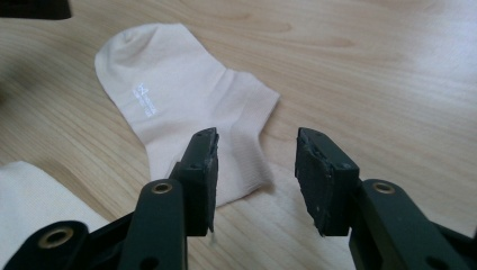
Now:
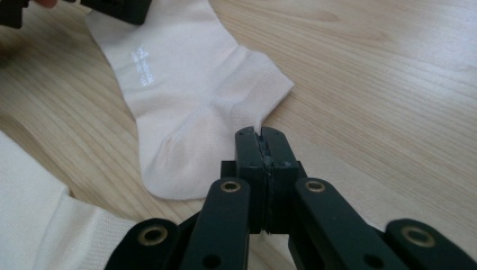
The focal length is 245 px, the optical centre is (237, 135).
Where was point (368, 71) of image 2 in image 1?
[389, 92]
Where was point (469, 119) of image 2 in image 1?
out of view
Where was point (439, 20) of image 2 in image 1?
[453, 36]
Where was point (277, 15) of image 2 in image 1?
[293, 45]
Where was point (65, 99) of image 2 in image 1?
[104, 141]
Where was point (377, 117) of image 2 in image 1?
[405, 137]
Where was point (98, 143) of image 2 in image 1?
[138, 181]
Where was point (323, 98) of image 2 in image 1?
[348, 122]
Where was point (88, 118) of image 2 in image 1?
[126, 158]
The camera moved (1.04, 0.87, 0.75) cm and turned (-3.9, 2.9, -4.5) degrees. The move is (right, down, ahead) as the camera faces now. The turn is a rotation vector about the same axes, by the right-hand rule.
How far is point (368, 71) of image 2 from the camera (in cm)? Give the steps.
In image 1: (389, 92)
Lens distortion: small
With the camera's turn undone = (389, 92) rotated by (3.9, -2.9, 4.5) degrees = (378, 88)
Shift in y = 88 - 71 = 17 px
Pixels from centre = 88 - 135 = -47 px
Depth = (focal length * move down - pixels from centre * move ahead) / shift = (245 * 0.87 - (-47) * 0.75) / 17 = (213.15 - (-35.25)) / 17 = 248.4 / 17 = 14.6 cm
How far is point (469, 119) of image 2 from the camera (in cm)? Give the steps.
In image 1: out of view, so can't triangulate
Depth by eye: about 12.6 cm
